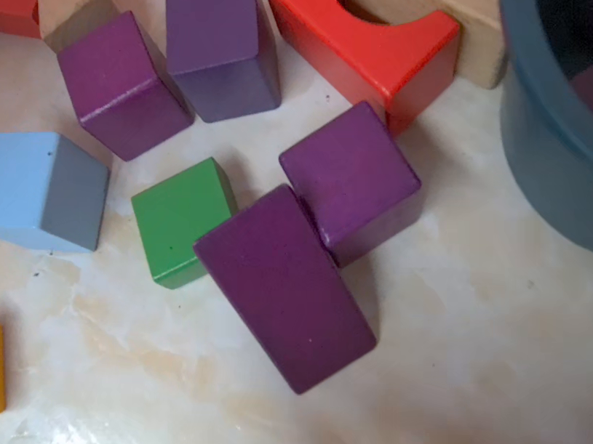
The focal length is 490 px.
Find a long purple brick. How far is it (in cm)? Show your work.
Pixel: (266, 259)
Endpoints: (238, 213), (341, 368)
Span in the image = √((341 − 238)² + (368 − 213)²) = 186 px
Physical span ≈ 5.2 cm
Depth = focal length × physical span / span in the image = 490 × 5.2 / 186 = 13.7 cm
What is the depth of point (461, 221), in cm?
15.1
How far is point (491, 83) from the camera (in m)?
0.16
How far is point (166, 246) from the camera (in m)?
0.15
